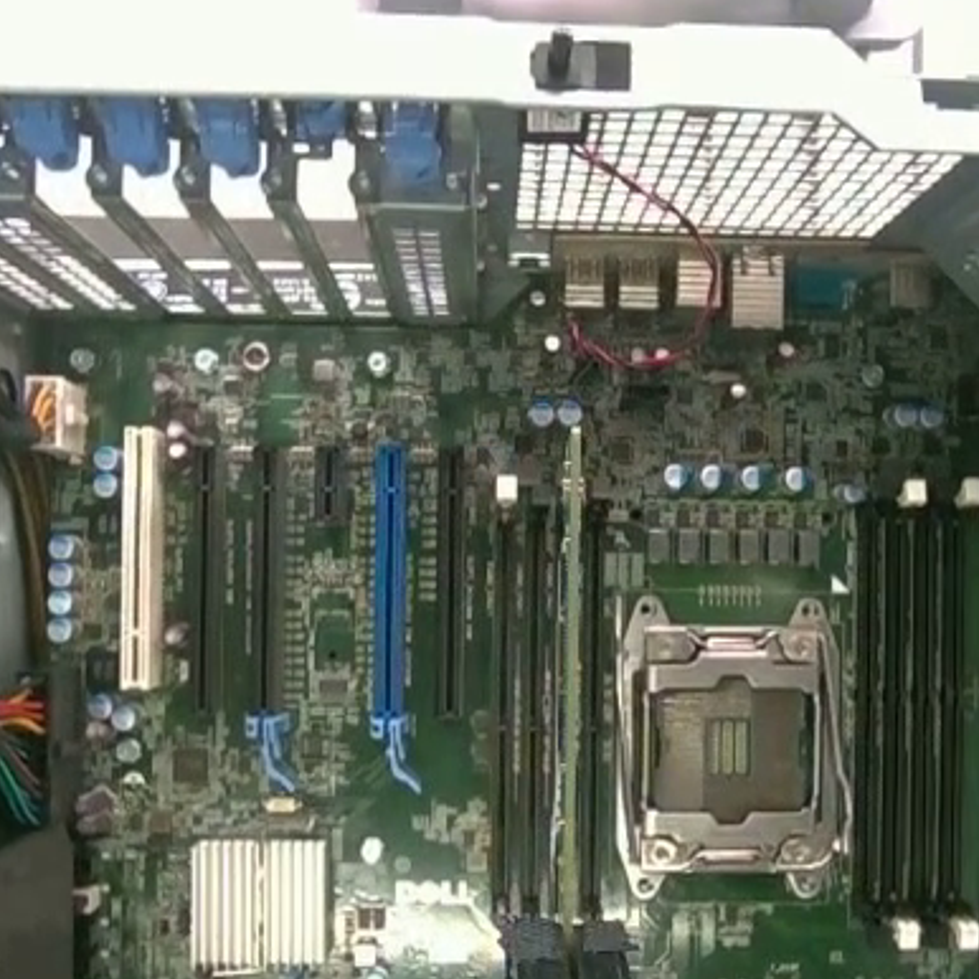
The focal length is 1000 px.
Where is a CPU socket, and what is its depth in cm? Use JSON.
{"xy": [734, 784], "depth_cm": 34.0}
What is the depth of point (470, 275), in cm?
28.5
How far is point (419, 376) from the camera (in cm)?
34.1
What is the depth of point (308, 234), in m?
0.256
